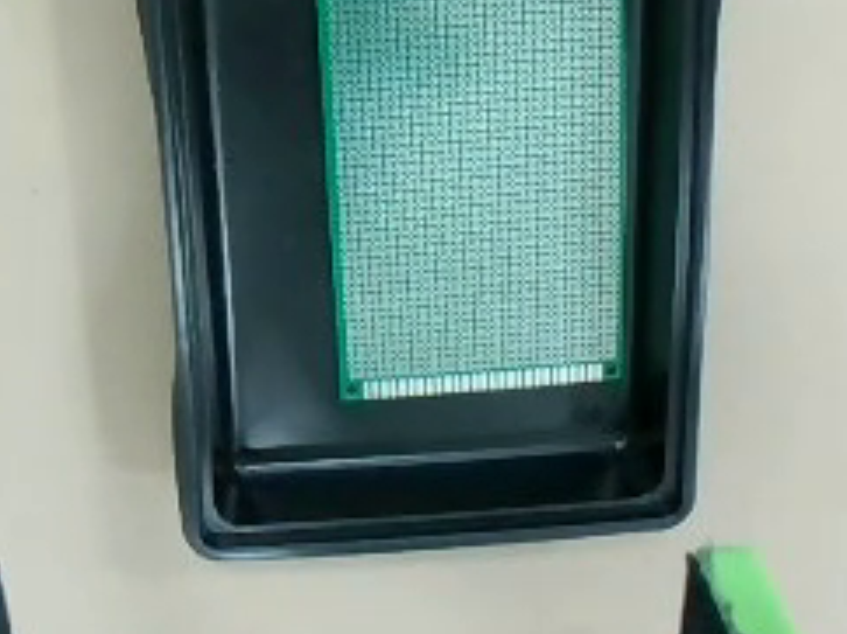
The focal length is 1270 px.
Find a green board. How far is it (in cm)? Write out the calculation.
Position in the image: (474, 71)
Edges: (331, 182), (625, 170)
Apparent size = √((625 - 331)² + (182 - 170)²) = 294 px
Real size ≈ 7.8 cm
Distance from the camera = focal length · real size / apparent size = 1270 · 7.8 / 294 = 33.7 cm
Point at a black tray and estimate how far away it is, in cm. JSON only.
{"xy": [295, 464], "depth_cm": 34.7}
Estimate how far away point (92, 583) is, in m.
0.360
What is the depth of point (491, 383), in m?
0.346
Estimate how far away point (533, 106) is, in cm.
32.4
